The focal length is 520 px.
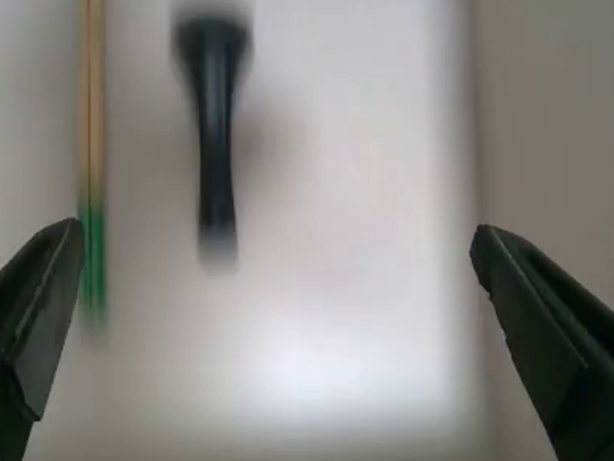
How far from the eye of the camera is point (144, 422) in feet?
0.871

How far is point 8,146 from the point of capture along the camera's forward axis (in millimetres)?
264

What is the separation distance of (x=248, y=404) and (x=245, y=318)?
0.046 meters

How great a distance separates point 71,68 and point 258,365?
0.190 meters

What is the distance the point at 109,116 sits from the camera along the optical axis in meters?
0.276

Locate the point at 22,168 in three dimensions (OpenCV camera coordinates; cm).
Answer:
(-15.5, -3.4, 26.6)

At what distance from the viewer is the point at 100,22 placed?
0.265 meters

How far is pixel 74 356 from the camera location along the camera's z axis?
26.1cm

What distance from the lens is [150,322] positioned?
27.2 cm

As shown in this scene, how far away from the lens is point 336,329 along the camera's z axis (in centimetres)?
28.4

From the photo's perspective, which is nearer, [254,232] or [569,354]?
[569,354]

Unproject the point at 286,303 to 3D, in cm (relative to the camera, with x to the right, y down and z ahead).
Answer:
(-1.2, 4.1, 28.6)

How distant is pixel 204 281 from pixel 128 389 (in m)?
0.071

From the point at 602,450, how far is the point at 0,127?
0.290m

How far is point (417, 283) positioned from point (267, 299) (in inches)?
3.18

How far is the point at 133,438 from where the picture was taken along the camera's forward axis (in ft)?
0.867

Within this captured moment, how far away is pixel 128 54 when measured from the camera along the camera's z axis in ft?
0.897

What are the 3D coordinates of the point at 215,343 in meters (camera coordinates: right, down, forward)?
(-0.050, 0.062, 0.277)

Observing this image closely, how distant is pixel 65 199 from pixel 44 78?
67 millimetres
